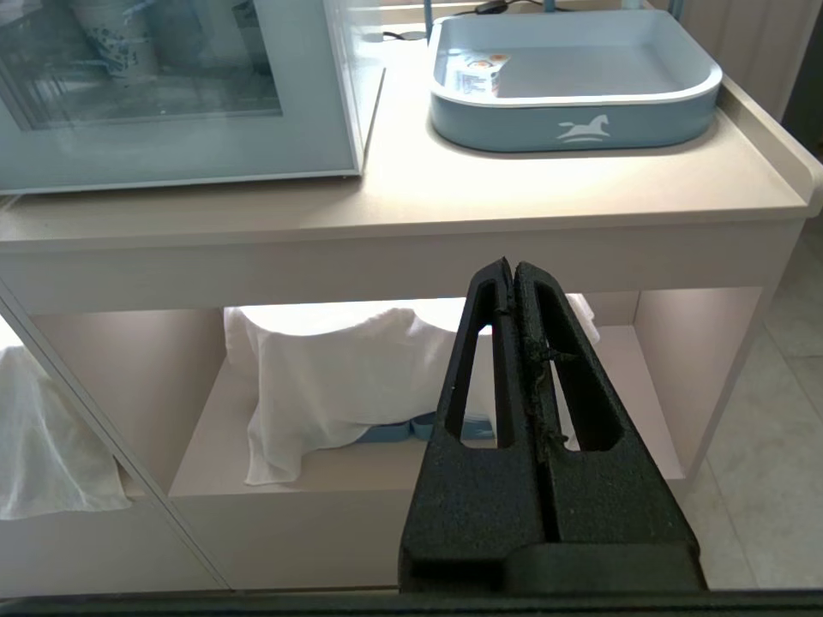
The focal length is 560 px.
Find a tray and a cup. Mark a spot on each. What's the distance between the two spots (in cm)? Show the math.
Tray: pixel (607, 78), depth ≈ 77.2 cm
Cup: pixel (127, 58), depth ≈ 49.3 cm
Difference across the image ≈ 51.1 cm
Depth difference = 77.2 - 49.3 = 27.9 cm
Distance = sqrt(difference across the image^2 + depth difference^2) = sqrt(51.1^2 + 27.9^2) = 58.2 cm
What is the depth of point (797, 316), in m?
1.619
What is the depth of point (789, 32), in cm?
105.0
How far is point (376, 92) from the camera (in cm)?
71.8
